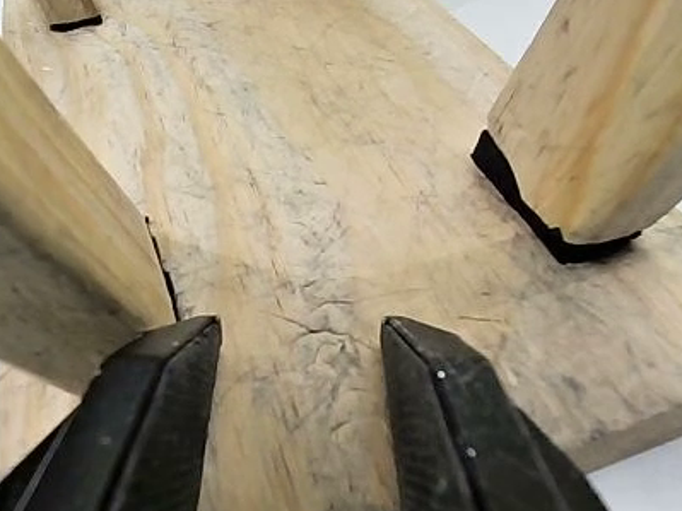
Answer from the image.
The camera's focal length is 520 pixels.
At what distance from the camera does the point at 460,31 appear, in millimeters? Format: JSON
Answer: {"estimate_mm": 194}
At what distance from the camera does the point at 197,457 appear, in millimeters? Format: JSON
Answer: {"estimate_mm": 75}
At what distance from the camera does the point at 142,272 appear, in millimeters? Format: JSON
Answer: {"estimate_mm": 90}
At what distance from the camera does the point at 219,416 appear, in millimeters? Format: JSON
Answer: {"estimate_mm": 94}
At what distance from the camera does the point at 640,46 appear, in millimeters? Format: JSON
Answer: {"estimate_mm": 86}
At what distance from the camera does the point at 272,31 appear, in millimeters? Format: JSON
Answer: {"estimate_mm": 195}
